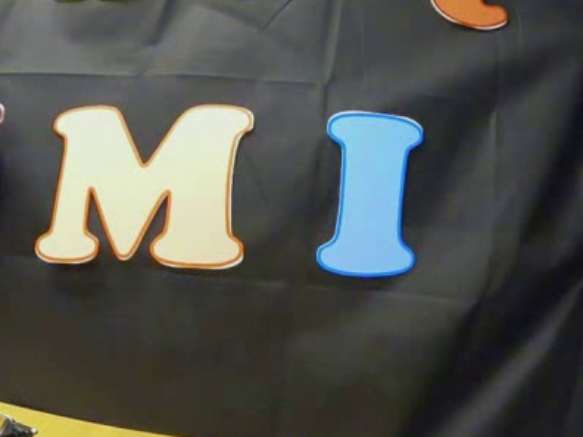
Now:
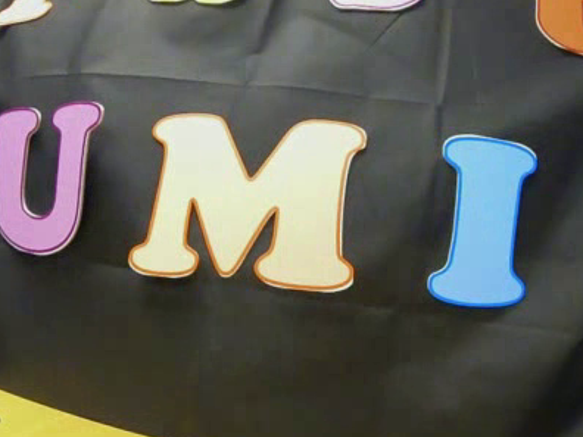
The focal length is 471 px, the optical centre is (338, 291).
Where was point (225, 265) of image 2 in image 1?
[123, 248]
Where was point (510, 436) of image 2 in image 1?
[413, 402]
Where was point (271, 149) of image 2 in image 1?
[163, 135]
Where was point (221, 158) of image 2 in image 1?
[117, 147]
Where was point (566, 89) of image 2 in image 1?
[457, 62]
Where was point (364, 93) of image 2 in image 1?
[253, 76]
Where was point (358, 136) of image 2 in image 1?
[245, 118]
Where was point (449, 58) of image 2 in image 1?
[338, 38]
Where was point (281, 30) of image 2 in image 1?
[177, 20]
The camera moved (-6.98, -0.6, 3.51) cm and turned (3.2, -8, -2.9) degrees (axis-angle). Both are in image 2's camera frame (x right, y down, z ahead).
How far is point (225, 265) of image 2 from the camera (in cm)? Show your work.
Match in image 1: (123, 248)
Lens distortion: too large to triangulate
Depth ≈ 75.9 cm
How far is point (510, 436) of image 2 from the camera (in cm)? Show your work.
Match in image 1: (413, 402)
Lens distortion: too large to triangulate
Depth ≈ 76.9 cm
